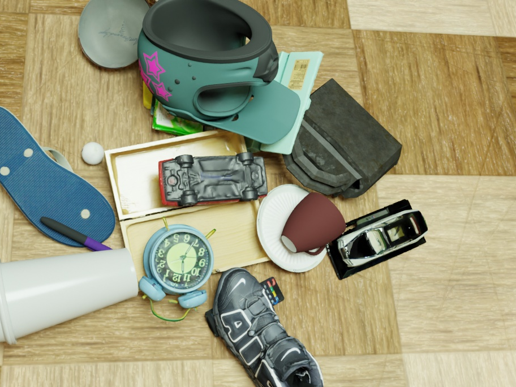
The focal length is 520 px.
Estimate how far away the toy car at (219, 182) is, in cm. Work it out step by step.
Opposite edges: (159, 182), (266, 173)
True size ≈ 17.9 cm
Apparent size = √((266 - 159)² + (182 - 173)²) = 107 px
Depth = focal length · true size / apparent size = 520 · 17.9 / 107 = 87.0 cm
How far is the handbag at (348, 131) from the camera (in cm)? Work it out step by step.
Opposite edges: (310, 95), (389, 170)
True size ≈ 19.8 cm
Apparent size = √((389 - 310)² + (170 - 95)²) = 109 px
Depth = focal length · true size / apparent size = 520 · 19.8 / 109 = 94.5 cm
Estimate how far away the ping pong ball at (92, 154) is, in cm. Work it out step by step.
Opposite edges: (92, 141), (92, 165)
True size ≈ 4.2 cm
Apparent size = 165 - 141 = 24 px
Depth = focal length · true size / apparent size = 520 · 4.2 / 24 = 91.0 cm
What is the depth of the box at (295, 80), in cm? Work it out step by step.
Opposite edges: (306, 51), (267, 152)
True size ≈ 19.3 cm
Apparent size = √((306 - 267)² + (152 - 51)²) = 108 px
Depth = focal length · true size / apparent size = 520 · 19.3 / 108 = 92.9 cm
